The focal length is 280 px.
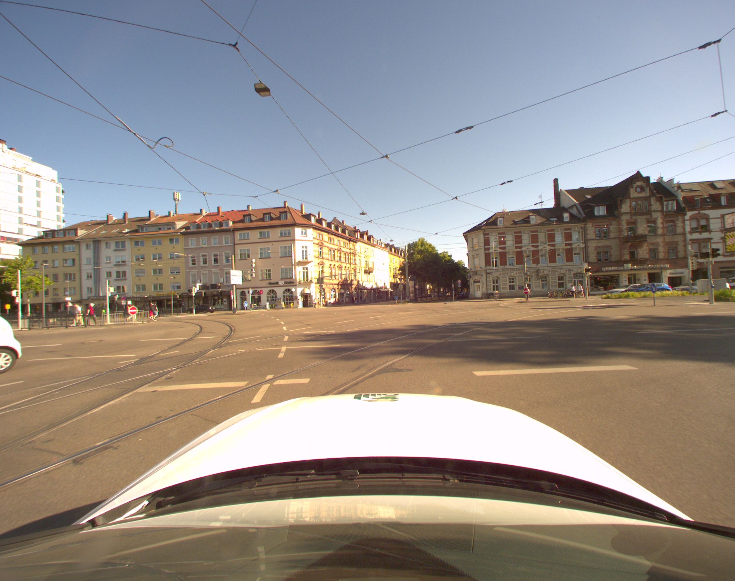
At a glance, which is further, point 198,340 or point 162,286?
point 162,286

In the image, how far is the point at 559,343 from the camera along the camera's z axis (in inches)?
282

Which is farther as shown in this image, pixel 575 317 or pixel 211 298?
pixel 211 298

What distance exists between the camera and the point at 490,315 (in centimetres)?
1477

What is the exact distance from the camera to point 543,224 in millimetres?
42683

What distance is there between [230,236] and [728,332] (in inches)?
2185

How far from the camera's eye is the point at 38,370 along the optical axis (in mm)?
6644

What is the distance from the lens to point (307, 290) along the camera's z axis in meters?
47.5

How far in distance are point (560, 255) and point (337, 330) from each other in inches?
1766

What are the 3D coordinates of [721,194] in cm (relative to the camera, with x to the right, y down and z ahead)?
(5171, -1379, 4080)

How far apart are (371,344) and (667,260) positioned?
2167 inches

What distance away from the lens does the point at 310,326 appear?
13765 mm

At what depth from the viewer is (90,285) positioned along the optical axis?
2046 inches

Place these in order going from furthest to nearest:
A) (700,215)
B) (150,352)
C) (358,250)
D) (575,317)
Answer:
(358,250) → (700,215) → (575,317) → (150,352)

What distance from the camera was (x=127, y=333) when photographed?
14063 millimetres

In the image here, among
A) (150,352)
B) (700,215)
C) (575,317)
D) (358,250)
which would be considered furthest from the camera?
(358,250)

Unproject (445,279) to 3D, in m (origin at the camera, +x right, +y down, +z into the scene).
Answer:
(21.19, -2.81, 79.89)

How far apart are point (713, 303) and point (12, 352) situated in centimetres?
2946

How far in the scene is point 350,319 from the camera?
1668cm

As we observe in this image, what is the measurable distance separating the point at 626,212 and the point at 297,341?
53418 mm

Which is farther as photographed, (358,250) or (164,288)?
(358,250)

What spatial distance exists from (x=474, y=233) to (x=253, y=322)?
38.9 meters

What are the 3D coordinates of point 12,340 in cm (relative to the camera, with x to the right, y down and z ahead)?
(-859, 122, 656)
